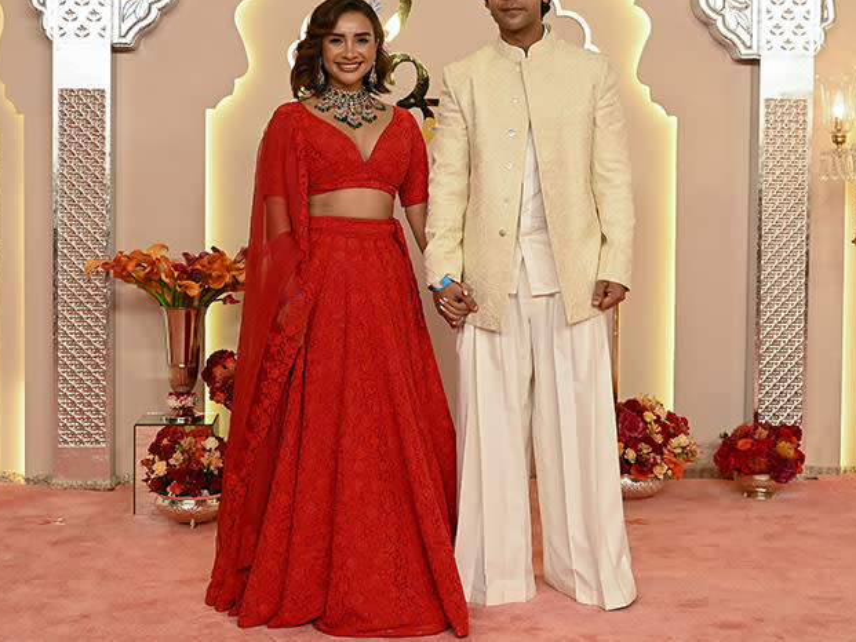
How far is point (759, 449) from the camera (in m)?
4.070
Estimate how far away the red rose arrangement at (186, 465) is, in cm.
365.0
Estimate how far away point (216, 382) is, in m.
3.857
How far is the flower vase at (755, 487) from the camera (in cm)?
408.2
